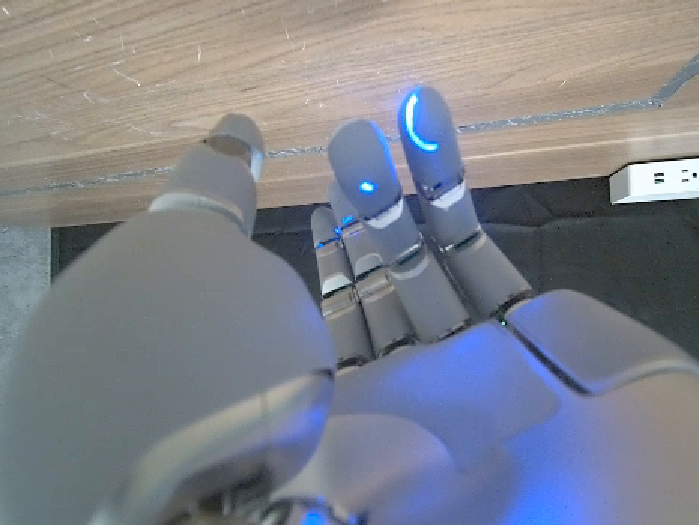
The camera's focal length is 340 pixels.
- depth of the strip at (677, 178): 43.8 cm
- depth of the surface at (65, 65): 26.8 cm
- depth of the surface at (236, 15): 21.2 cm
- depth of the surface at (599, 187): 53.1 cm
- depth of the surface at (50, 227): 96.2 cm
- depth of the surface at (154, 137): 39.3 cm
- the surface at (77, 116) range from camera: 34.7 cm
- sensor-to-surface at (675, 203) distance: 49.2 cm
